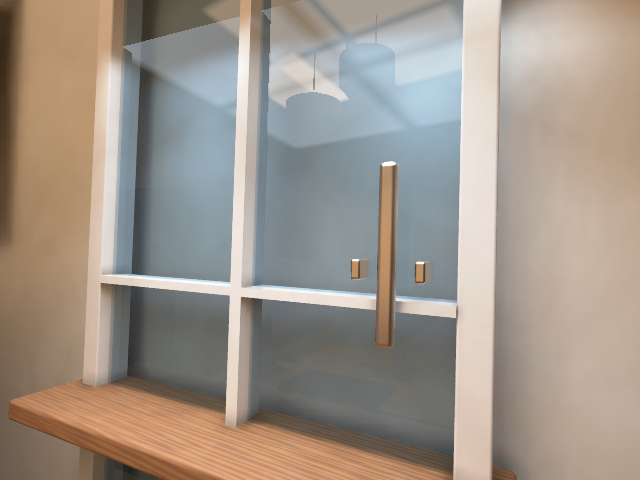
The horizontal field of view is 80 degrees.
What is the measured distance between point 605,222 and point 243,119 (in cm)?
74.4

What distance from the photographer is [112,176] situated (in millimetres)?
1076

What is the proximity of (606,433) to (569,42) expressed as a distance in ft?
2.345

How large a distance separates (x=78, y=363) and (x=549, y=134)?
1.517 metres

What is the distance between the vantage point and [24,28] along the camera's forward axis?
1.509 metres

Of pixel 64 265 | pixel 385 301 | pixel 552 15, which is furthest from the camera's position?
pixel 64 265

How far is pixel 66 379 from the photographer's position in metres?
1.319

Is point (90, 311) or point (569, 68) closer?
point (569, 68)

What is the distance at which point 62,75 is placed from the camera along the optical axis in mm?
1390

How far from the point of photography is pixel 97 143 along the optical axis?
3.524 ft

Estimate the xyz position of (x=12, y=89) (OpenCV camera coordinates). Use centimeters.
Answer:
(-124.0, -60.7, 153.1)

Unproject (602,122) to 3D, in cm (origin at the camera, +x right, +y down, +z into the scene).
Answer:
(51.2, -21.3, 68.7)

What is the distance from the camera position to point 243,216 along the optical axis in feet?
2.765

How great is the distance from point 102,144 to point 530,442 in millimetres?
1249

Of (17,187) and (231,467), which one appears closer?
(231,467)

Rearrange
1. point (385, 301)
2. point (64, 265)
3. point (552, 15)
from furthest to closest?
point (64, 265) → point (552, 15) → point (385, 301)

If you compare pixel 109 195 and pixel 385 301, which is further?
pixel 109 195

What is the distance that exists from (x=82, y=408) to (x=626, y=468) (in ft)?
3.682

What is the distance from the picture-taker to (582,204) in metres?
0.696

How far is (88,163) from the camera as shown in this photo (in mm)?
1308

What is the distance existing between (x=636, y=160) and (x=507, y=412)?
51.6 cm

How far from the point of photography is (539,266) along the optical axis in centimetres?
72.2

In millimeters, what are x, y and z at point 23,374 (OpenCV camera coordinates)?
(-1116, 506, 1429)
